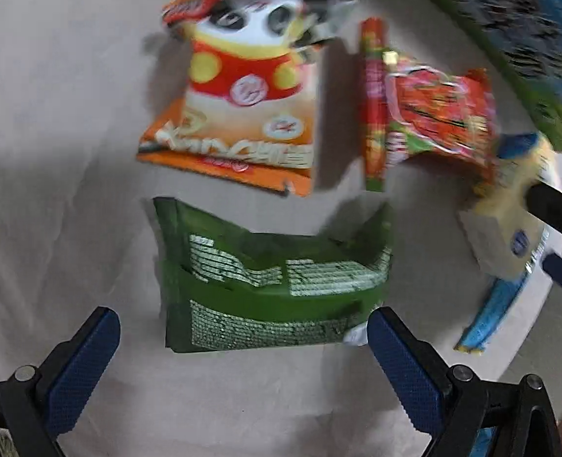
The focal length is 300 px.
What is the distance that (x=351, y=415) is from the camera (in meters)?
0.164

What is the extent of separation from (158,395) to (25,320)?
8.1cm

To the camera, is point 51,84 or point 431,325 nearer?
point 51,84

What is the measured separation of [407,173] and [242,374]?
4.94 inches

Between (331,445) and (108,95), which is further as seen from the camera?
(331,445)

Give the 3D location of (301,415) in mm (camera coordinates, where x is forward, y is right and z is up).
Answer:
(152, 15, -108)

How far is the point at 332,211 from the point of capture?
137 millimetres

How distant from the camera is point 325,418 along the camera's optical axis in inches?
6.22

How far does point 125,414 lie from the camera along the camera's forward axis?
12.6cm

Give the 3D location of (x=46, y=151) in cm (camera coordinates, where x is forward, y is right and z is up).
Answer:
(10.1, -10.3, 3.4)

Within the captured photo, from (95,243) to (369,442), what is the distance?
226 millimetres

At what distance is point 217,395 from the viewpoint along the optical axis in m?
0.135

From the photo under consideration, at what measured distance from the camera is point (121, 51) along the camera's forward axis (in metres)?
0.101

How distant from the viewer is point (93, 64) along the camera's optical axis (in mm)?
99

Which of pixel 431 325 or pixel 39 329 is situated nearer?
pixel 39 329

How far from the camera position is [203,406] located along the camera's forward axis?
135mm

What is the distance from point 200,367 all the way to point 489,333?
213 millimetres
